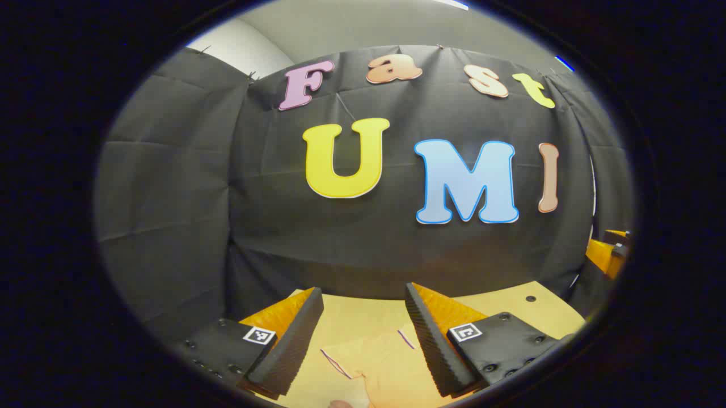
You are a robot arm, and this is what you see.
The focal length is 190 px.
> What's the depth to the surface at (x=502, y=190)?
about 49.6 centimetres
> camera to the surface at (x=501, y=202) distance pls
about 49.6 centimetres
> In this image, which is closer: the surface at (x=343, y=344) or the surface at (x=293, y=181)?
the surface at (x=343, y=344)
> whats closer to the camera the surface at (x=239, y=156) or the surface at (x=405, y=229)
the surface at (x=405, y=229)
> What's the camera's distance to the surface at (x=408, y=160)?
about 63.4 centimetres
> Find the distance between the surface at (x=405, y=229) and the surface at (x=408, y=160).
about 28.8 centimetres
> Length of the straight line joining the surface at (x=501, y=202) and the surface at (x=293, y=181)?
about 80.3 centimetres
